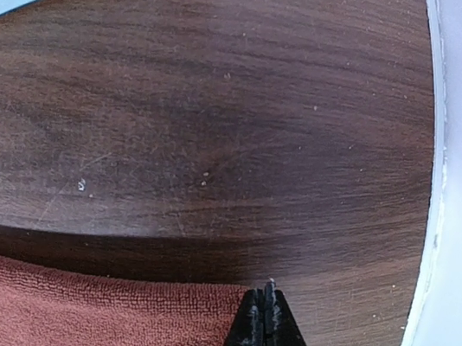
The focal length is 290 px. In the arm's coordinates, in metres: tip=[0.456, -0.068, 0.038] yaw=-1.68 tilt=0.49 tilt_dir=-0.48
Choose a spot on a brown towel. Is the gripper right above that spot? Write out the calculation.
Brown towel: pixel (35, 309)
Going straight down, the gripper lands at: (253, 276)
Error right in the image ≈ -0.098 m
Error up in the image ≈ -0.015 m
Image right, in the arm's axes = (cos(yaw), sin(yaw)) = (cos(-1.68), sin(-1.68)) = (-0.109, -0.994)
Image up, in the arm's axes = (-sin(yaw), cos(yaw)) = (0.994, -0.109)
Move = error right * image right + error up * image up = -0.098 * (-0.109, -0.994) + (-0.015) * (0.994, -0.109) = (-0.004, 0.099) m
Goal = tip + move = (0.456, -0.068) + (-0.004, 0.099) = (0.452, 0.031) m
Distance to move = sqrt((-0.004)^2 + 0.099^2) = 0.099 m
Lined up (within 0.02 m)? 0.099 >= 0.02, so no
